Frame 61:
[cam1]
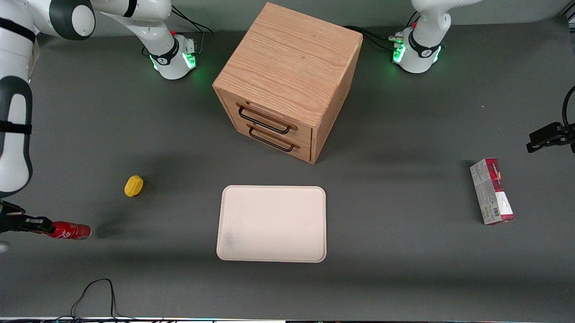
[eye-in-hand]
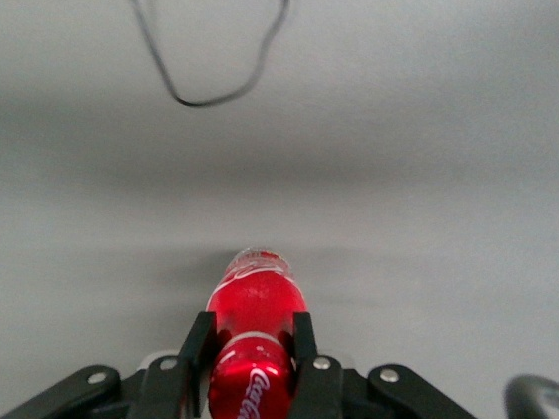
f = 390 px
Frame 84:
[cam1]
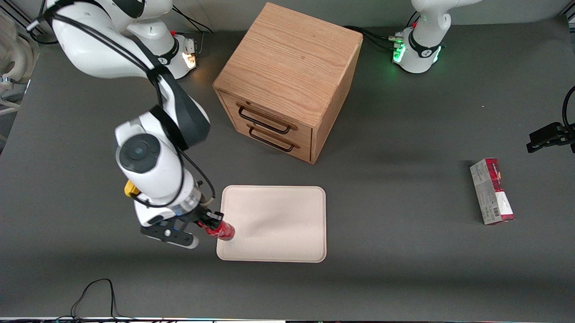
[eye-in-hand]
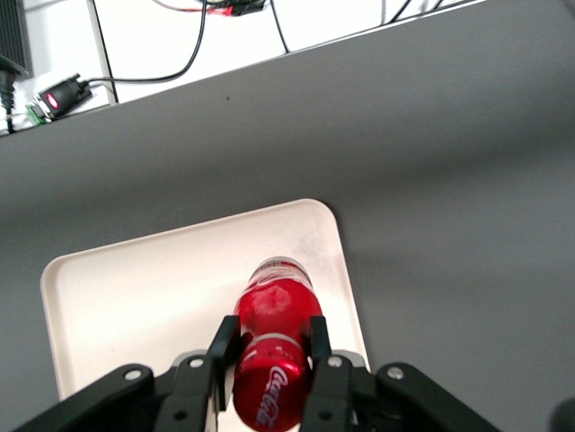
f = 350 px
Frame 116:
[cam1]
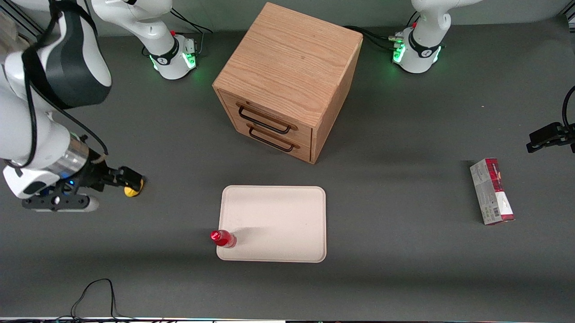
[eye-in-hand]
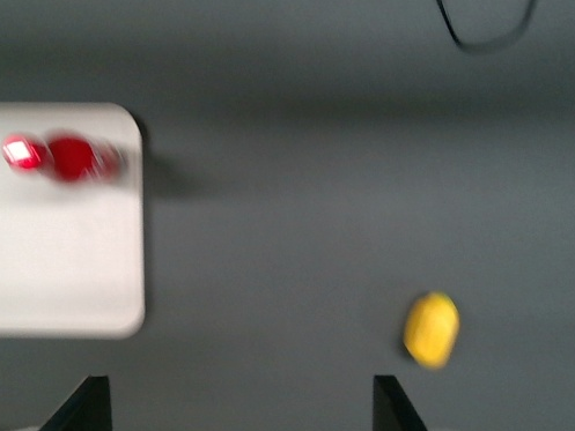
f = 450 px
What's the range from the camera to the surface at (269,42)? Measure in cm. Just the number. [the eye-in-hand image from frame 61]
35.5

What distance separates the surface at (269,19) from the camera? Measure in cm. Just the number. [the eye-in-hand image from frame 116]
51.4

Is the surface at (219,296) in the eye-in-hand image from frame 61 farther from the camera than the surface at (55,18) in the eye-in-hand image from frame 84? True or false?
False

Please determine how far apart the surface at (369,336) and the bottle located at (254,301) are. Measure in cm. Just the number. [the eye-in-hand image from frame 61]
24.6

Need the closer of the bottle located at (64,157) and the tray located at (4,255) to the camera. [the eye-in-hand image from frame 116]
bottle

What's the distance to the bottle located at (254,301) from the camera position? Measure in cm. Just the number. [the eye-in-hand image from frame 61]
15.2

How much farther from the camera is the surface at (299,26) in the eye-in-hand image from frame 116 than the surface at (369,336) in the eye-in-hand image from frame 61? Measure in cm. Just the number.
15.3

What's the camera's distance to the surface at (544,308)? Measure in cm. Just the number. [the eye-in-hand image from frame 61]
36.4

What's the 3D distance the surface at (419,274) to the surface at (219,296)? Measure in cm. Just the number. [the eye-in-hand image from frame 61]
25.4

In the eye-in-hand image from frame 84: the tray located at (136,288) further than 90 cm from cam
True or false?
False

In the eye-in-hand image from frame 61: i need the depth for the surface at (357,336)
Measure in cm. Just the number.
36.4

